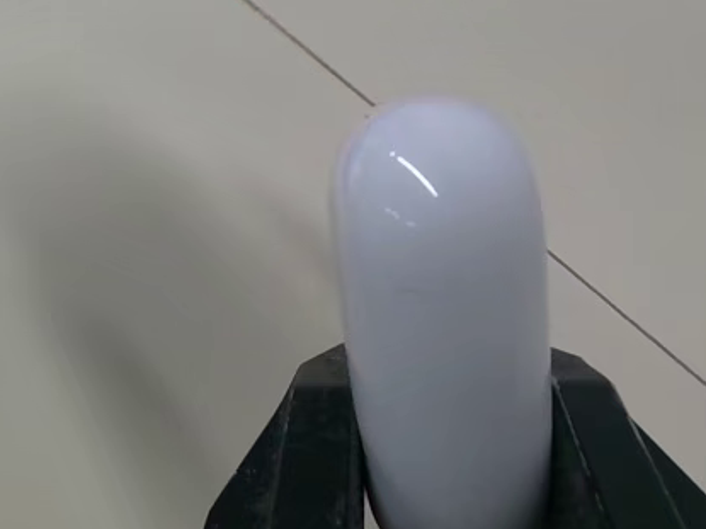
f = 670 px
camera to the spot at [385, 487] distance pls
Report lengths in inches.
3 in

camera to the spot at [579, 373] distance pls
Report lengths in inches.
3 in

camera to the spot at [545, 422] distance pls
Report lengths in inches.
3 in

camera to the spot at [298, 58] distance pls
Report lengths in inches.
15 in

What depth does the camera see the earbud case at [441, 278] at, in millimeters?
62 mm

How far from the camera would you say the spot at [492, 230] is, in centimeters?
6 cm

